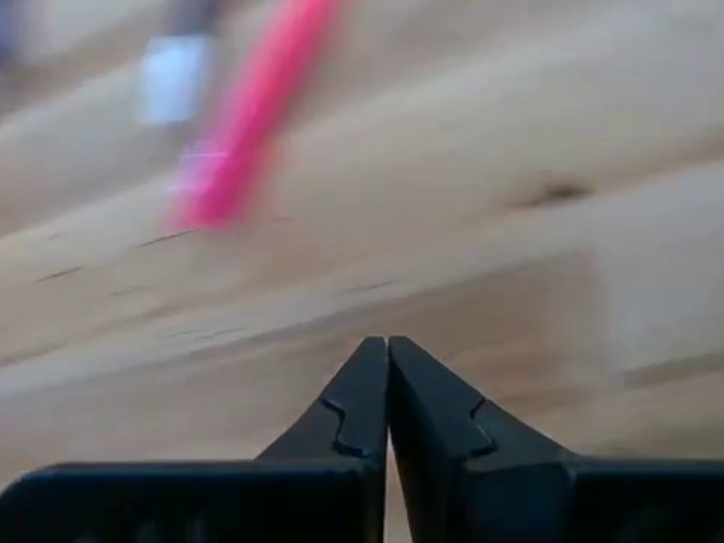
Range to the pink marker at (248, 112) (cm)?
It's about 15.5 centimetres away.
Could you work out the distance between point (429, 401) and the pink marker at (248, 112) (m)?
Just about 0.117 metres.
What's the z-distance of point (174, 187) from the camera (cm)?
Its depth is about 16.6 centimetres.
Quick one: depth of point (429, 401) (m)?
That's 0.074 metres.
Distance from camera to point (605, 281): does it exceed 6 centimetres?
Yep
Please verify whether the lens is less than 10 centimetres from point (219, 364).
Nope
